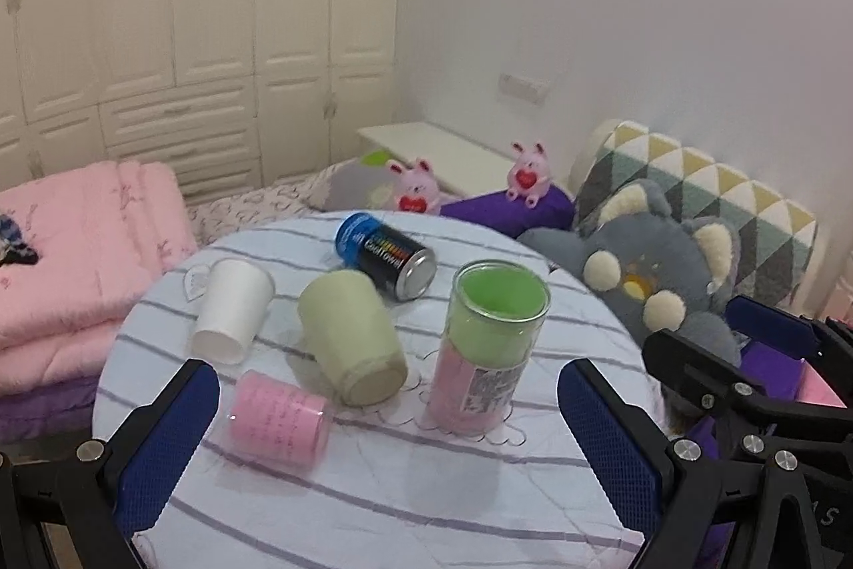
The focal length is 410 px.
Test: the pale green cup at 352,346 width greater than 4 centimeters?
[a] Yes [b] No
a
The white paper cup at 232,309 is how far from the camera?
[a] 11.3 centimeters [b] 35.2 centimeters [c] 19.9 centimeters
b
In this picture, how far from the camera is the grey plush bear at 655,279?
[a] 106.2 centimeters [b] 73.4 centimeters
b
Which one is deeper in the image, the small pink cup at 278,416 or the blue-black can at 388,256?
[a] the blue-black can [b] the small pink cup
a
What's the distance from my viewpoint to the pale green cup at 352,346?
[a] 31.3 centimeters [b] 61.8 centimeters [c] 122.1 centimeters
a
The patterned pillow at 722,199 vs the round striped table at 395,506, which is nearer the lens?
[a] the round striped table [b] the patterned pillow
a
